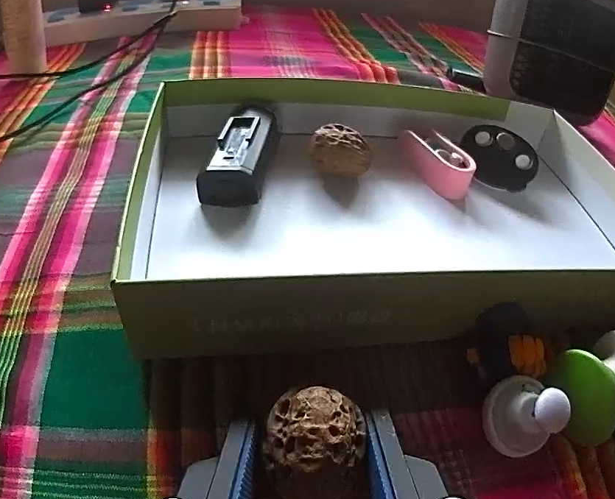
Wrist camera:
**From where the camera sits, does the carved walnut near 314,441 lie nearer than the green box lid tray near 384,316?**
Yes

**Report the depth value at the black battery-like block near 237,160. Measure in cm. Tell me briefly.**
About 18.9 centimetres from the camera.

**Between the black battery-like block near 237,160 and the carved walnut near 314,441, how far is it, in cm? Tell me briefly.**
Approximately 12.6 centimetres.

**Give me the range from the camera to the black round fob near 500,157. Measure in cm. Answer in a sentence.**
It's 22.8 centimetres away.

**Quick one: depth of the surface at 540,76, in cm? Answer in a sentence.**
The surface at 540,76 sits about 30.8 centimetres away.

**What is the distance between the camera and the pink clip near 440,160, in cm? Tell me briefly.**
21.6 centimetres, roughly.

**Checking: how far is the surface at 179,114 from my camera right now, in cm? Tell me briefly.**
Somewhere near 23.0 centimetres.

